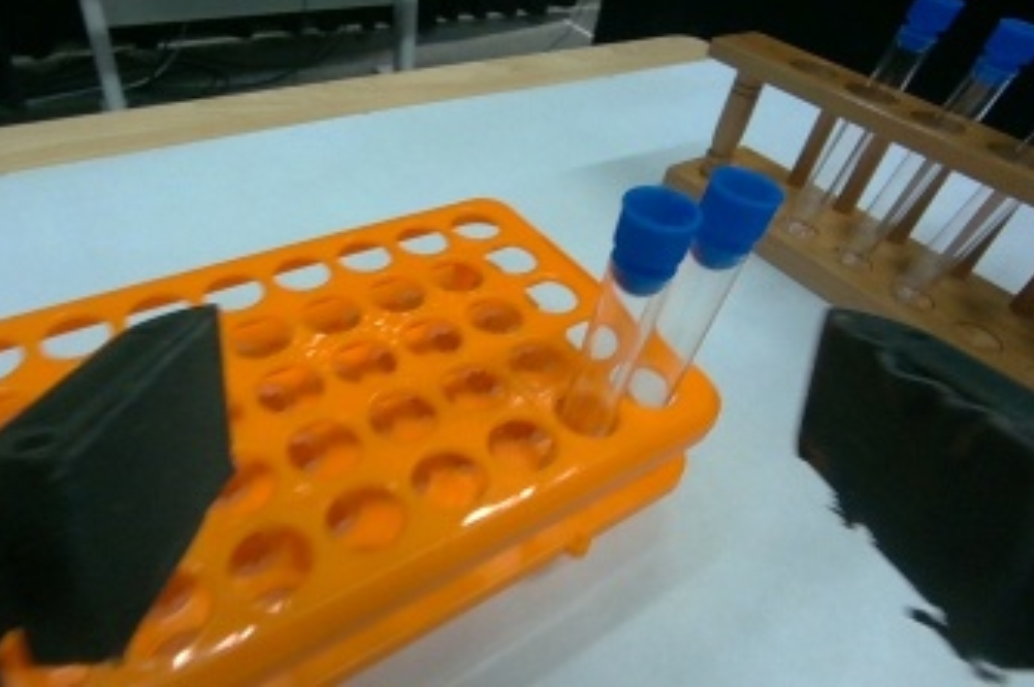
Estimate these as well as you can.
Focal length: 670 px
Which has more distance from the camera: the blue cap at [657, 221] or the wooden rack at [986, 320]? the wooden rack
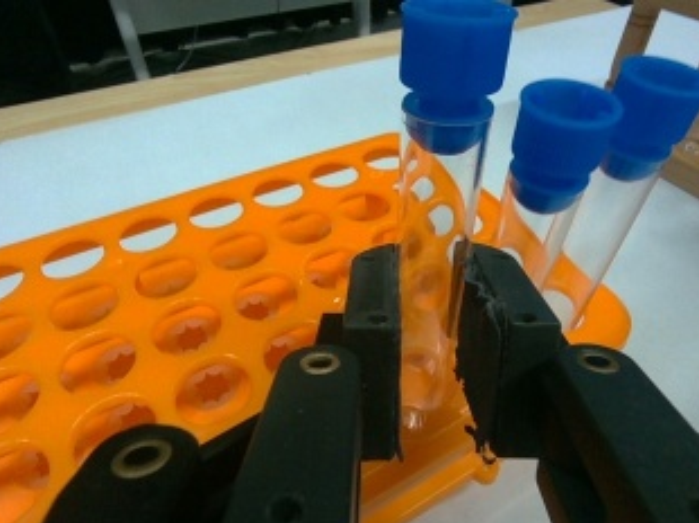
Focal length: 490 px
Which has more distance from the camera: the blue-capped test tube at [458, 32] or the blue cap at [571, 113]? the blue cap
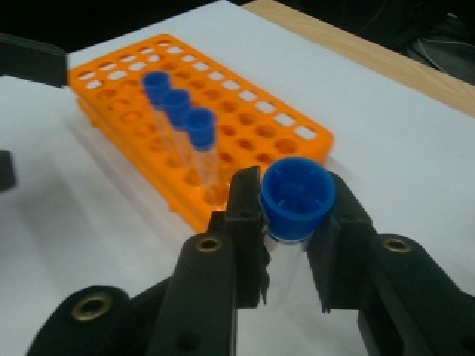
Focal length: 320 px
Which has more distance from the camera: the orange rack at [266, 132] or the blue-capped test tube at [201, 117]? the orange rack
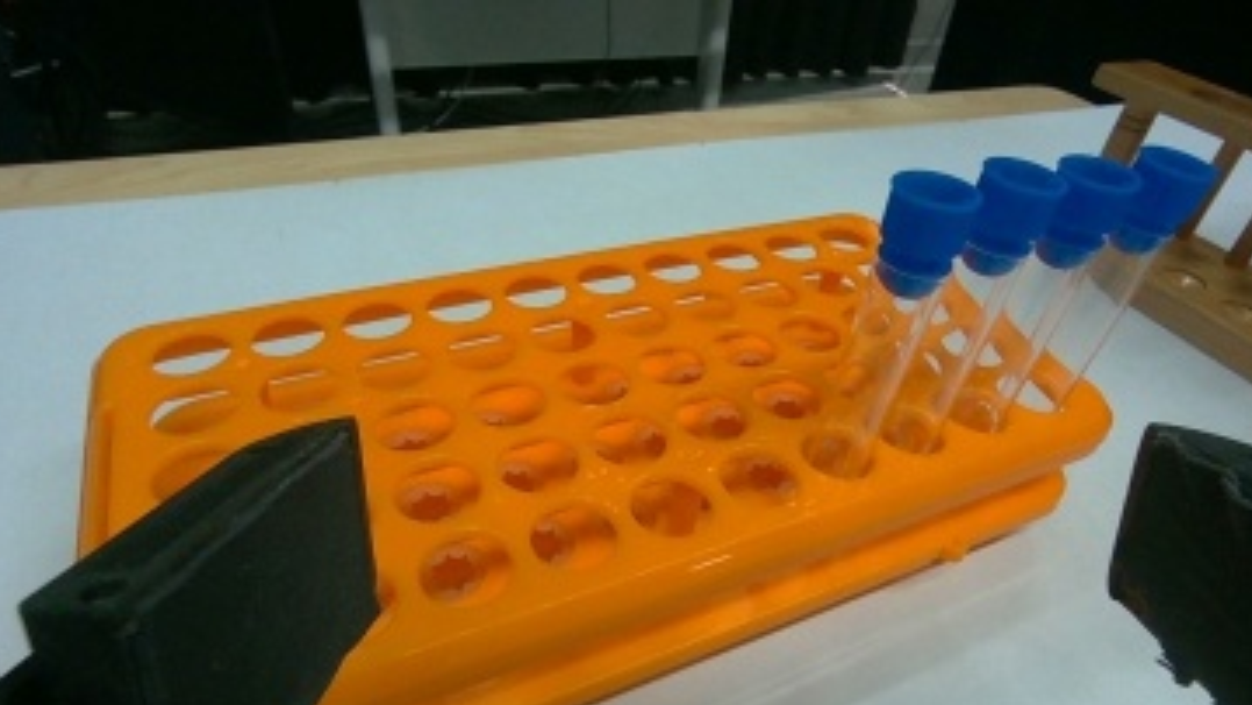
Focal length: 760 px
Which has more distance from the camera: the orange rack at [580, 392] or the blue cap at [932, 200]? the orange rack
